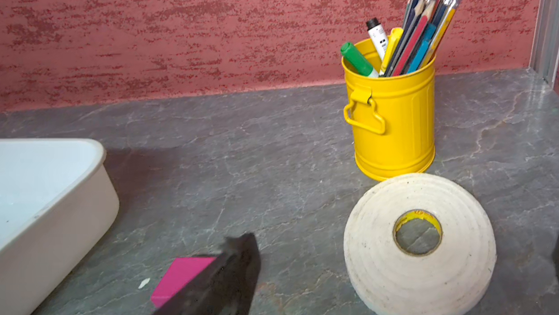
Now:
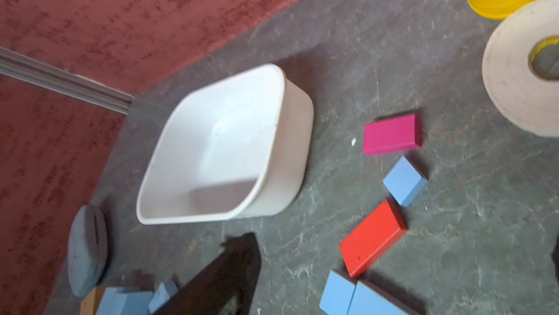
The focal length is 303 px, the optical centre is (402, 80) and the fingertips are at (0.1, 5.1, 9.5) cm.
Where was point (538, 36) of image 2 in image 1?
[408, 206]
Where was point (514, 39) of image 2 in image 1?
[386, 202]
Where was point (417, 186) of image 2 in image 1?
out of view
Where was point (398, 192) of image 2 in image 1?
out of view
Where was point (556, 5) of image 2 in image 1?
[429, 182]
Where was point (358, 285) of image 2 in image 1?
out of view
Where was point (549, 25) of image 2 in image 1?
[419, 198]
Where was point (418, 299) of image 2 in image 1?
out of view
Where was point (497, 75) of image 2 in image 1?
[359, 235]
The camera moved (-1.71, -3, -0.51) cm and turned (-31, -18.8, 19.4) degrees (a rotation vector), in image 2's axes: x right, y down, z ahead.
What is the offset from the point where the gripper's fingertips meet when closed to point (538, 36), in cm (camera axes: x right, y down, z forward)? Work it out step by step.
Same point in image 1: (408, 206)
Lens distortion: small, but non-square pixels can throw off triangulation
Depth ≈ 27.2 cm
Right of the camera ≈ 12.2 cm
Down from the camera ≈ -3.7 cm
From the fingertips = (right, down, depth) − fingertips = (12.2, -3.7, 27.2) − (0.1, 5.1, 9.5) = (12.1, -8.8, 17.7) cm
Between the fingers? no
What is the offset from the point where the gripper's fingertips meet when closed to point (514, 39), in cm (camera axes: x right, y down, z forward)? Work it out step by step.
Same point in image 1: (386, 202)
Lens distortion: small, but non-square pixels can throw off triangulation
Depth ≈ 28.2 cm
Right of the camera ≈ 10.4 cm
Down from the camera ≈ -3.6 cm
From the fingertips = (right, down, depth) − fingertips = (10.4, -3.6, 28.2) − (0.1, 5.1, 9.5) = (10.3, -8.7, 18.7) cm
Between the fingers? no
